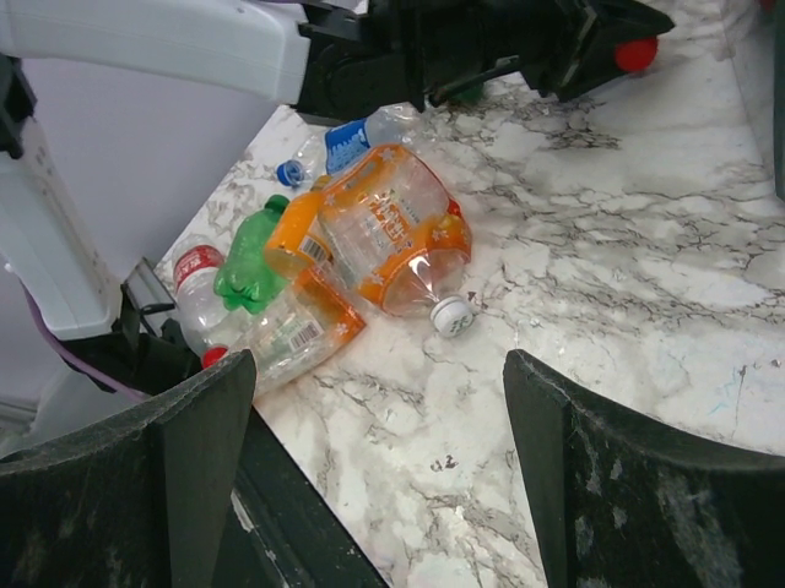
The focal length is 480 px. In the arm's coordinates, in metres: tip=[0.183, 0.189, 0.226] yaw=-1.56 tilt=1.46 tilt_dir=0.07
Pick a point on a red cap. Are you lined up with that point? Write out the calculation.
Red cap: at (635, 55)
Going straight down, the gripper lands at: (563, 483)
Error right in the picture ~ 0.132 m
Error up in the picture ~ 0.316 m
Picture right, in the arm's axes = (cos(yaw), sin(yaw)) = (cos(-1.56), sin(-1.56)) = (0.011, -1.000)
Picture up, in the arm's axes = (-sin(yaw), cos(yaw)) = (1.000, 0.011)
Move = error right * picture right + error up * picture up = 0.132 * (0.011, -1.000) + 0.316 * (1.000, 0.011) = (0.317, -0.129) m
New position = tip + move = (0.183, 0.189) + (0.317, -0.129) = (0.500, 0.060) m
Length of the move = sqrt(0.317**2 + (-0.129)**2) = 0.342 m
Lined up (within 0.02 m)? 0.342 >= 0.02, so no
